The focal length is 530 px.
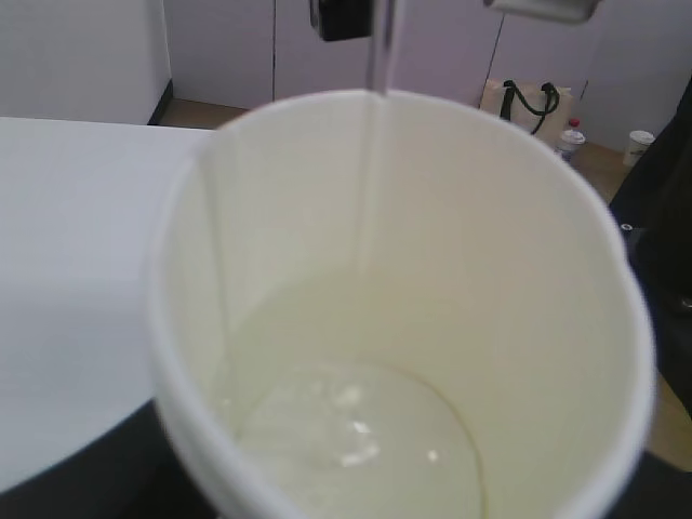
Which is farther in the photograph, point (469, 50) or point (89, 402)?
point (469, 50)

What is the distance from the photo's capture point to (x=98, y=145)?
1.395ft

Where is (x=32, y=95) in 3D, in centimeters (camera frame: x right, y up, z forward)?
(-55.1, 25.7, 94.4)

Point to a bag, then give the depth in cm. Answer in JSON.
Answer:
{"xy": [524, 103], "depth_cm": 196.4}

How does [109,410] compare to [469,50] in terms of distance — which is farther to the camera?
[469,50]

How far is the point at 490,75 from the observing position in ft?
6.412

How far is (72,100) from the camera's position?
1.106 meters

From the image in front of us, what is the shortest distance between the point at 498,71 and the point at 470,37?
0.190 meters

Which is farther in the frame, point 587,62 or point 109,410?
point 587,62

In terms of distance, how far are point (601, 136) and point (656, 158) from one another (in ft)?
3.294

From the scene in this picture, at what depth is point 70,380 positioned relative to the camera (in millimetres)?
253

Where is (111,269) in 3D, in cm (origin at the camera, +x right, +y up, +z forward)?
(-13.8, -1.6, 31.5)

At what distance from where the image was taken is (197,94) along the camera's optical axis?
1.875 metres

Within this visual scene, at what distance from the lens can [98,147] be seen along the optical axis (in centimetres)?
42.2

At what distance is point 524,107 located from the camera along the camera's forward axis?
1982 mm

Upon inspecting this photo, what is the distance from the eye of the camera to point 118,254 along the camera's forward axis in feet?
1.069

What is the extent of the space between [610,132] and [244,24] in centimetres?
145.7

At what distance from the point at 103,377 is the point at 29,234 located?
0.130m
